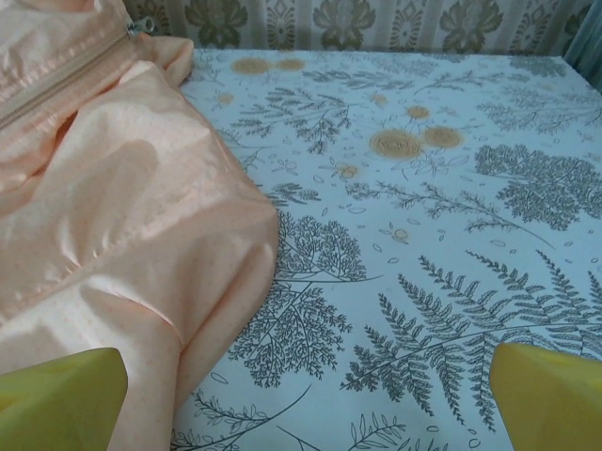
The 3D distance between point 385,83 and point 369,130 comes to 8.6 centimeters.
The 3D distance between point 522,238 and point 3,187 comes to 33.4 centimeters.
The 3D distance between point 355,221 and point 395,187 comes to 4.5 centimeters.
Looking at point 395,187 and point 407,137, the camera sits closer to point 395,187.
